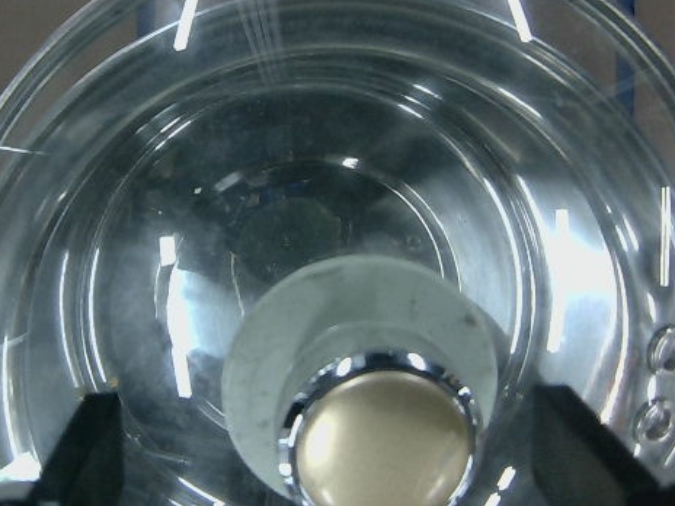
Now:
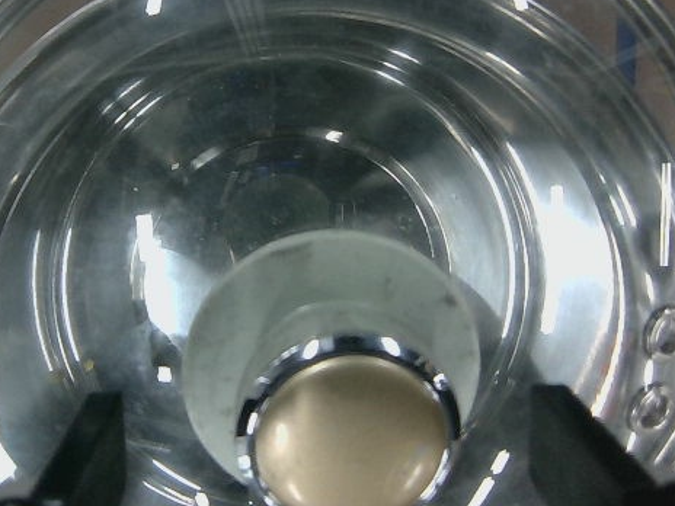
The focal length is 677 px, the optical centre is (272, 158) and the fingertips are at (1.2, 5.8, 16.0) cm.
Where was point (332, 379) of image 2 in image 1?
[366, 393]
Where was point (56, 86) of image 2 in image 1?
[97, 118]
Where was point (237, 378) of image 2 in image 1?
[275, 393]
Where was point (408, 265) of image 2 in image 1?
[431, 287]
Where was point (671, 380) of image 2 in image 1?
[673, 395]
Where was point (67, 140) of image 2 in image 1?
[103, 167]
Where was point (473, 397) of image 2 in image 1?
[491, 410]
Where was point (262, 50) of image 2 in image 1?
[281, 81]
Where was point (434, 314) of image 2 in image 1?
[455, 333]
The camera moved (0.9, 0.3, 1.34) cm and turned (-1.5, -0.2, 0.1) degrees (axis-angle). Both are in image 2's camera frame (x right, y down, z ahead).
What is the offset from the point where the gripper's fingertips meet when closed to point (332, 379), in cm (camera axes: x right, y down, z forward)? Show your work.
Match in image 1: (366, 393)
Lens distortion: small
Corrected for the turn = (366, 393) rotated by (1.5, 0.2, -0.1) degrees = (368, 373)
Parallax in x = 368 - 332 = 36 px
Pixels from centre = 368 - 272 = 96 px
Depth = (focal length · move right - pixels from centre · move ahead) / parallax = (677 · 0.9 - 96 · 1.34) / 36 = (609.3 - 128.64) / 36 = 480.66 / 36 = 13.4 cm
Right of the camera = (x - centre x) · depth / focal length = (332 - 272) · 13.4 / 677 = 1.2 cm
Down from the camera = (y - centre y) · depth / focal length = (379 - 158) · 13.4 / 677 = 4.4 cm
From the fingertips = (right, down, depth) - fingertips = (1.2, 4.4, 13.4) - (1.2, 5.8, 16.0) = (0.0, -1.4, -2.6) cm
Is that point where the fingertips would close? maybe
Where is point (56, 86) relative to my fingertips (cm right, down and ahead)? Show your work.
Match in image 1: (97, 118)
Lens distortion: small
Corrected for the turn = (97, 118) rotated by (1.5, 0.2, -0.1) degrees = (99, 101)
Parallax in x = 99 - 56 = 43 px
Pixels from centre = 99 - 272 = -173 px
Depth = (focal length · move right - pixels from centre · move ahead) / parallax = (677 · 0.9 - (-173) · 1.34) / 43 = (609.3 - (-231.82)) / 43 = 841.12 / 43 = 19.6 cm
Right of the camera = (x - centre x) · depth / focal length = (56 - 272) · 19.6 / 677 = -6.3 cm
Down from the camera = (y - centre y) · depth / focal length = (86 - 158) · 19.6 / 677 = -2.1 cm
From the fingertips = (right, down, depth) - fingertips = (-6.3, -2.1, 19.6) - (1.2, 5.8, 16.0) = (-7.5, -7.9, 3.6) cm
Is that point where the fingertips would close? no
